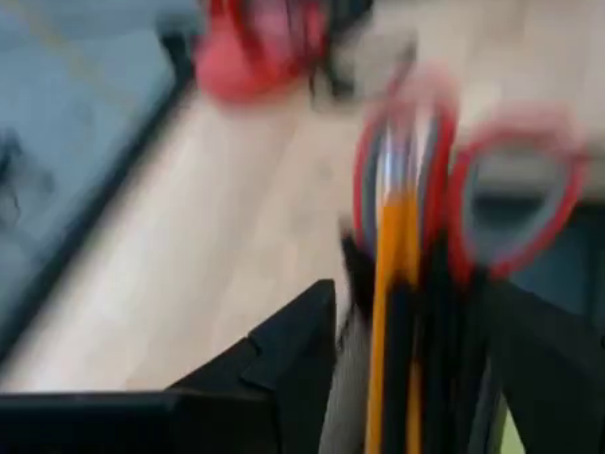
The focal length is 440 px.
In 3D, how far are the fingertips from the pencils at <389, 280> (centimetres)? 0.5 cm
